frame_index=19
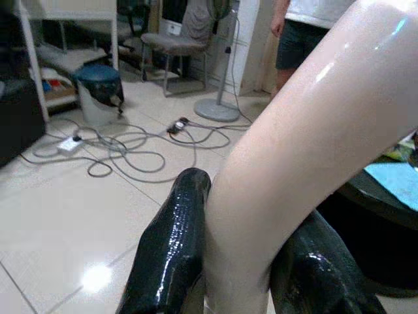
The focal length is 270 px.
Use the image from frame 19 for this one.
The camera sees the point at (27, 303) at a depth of 28.6 inches.
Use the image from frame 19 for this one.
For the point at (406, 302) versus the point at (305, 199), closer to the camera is the point at (305, 199).
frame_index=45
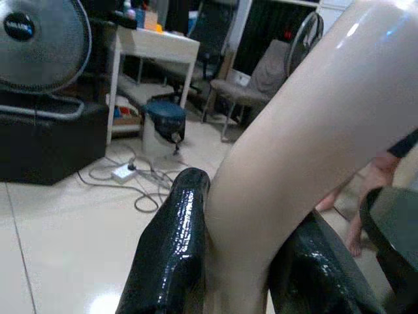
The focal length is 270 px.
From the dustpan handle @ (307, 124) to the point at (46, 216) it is 42.1 inches.
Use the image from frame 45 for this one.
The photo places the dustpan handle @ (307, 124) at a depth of 2.2 inches.
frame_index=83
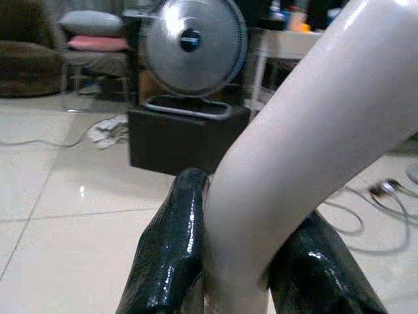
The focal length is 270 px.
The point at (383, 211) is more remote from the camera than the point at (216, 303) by 39.0 inches.
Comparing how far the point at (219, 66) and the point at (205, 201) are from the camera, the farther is the point at (219, 66).
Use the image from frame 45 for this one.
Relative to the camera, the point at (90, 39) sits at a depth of 37.2 inches.
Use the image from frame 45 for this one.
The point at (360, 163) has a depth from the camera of 2.4 inches.
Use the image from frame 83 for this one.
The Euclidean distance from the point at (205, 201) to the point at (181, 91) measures 40.2 inches.
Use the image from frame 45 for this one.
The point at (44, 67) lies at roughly 36.0 inches from the camera.
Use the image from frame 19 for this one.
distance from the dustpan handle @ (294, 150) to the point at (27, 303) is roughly 37.0 inches
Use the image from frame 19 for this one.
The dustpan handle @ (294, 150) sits 2.2 inches from the camera.
